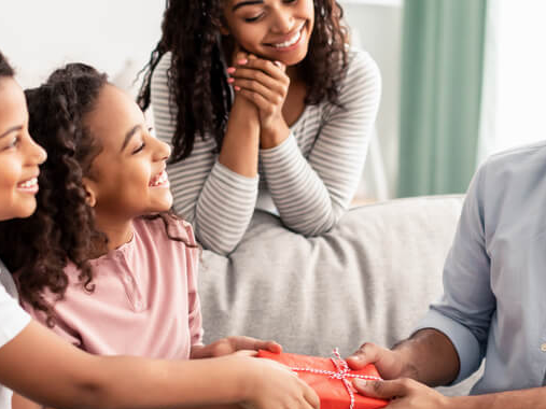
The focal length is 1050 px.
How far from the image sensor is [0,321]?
3.94 ft

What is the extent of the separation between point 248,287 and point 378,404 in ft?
1.79

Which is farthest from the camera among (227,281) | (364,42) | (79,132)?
(364,42)

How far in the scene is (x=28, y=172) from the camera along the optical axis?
1.30 meters

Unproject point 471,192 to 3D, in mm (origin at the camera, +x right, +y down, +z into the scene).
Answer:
(343, -22, 1812)

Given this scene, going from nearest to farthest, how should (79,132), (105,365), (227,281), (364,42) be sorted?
(105,365), (79,132), (227,281), (364,42)

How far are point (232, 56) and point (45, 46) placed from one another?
2221 millimetres

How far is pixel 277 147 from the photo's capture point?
6.97 ft

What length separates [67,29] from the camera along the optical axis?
428 centimetres

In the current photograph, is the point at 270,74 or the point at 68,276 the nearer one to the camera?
the point at 68,276

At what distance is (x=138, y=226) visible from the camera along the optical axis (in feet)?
5.50

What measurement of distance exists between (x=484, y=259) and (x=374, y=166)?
2.48 metres

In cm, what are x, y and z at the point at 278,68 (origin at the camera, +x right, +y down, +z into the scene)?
(1, -27, 210)

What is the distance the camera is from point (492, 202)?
177cm

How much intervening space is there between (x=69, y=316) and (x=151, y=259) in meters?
0.18

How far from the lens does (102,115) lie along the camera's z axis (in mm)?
1535

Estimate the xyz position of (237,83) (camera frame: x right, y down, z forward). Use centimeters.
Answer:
(-7, -24, 210)

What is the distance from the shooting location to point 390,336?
6.67 ft

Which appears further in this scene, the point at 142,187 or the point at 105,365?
the point at 142,187

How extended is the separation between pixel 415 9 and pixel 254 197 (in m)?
2.57

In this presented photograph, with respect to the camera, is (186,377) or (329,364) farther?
(329,364)

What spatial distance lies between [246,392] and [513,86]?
8.74ft

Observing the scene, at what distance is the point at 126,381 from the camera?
1.25m
